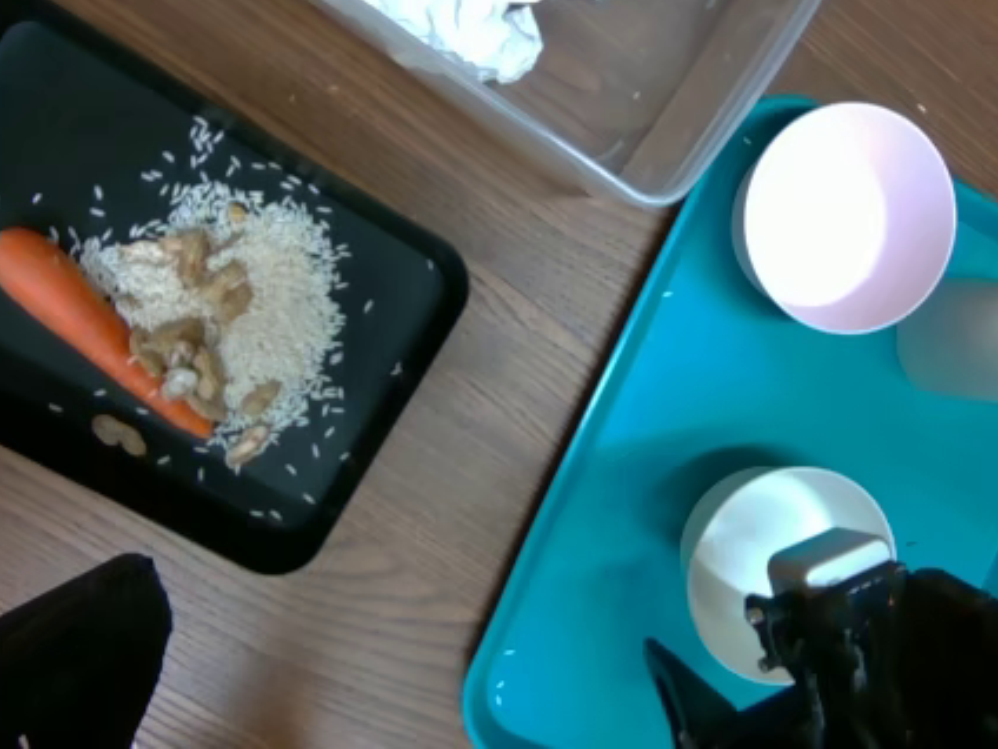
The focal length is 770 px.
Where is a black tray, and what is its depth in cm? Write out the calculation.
Position in the image: (20, 111)
Opposite edges: (17, 448), (220, 112)
Size in pixels = √((220 − 17)² + (448 − 112)²) = 393 px
Real size ≈ 19.7 cm
Distance = focal length × real size ÷ size in pixels = 770 × 19.7 ÷ 393 = 38.6 cm
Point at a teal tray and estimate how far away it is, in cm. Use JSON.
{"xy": [966, 465], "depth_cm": 47.3}
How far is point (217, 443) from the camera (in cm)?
39.5
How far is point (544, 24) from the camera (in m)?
0.410
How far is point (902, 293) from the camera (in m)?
0.418
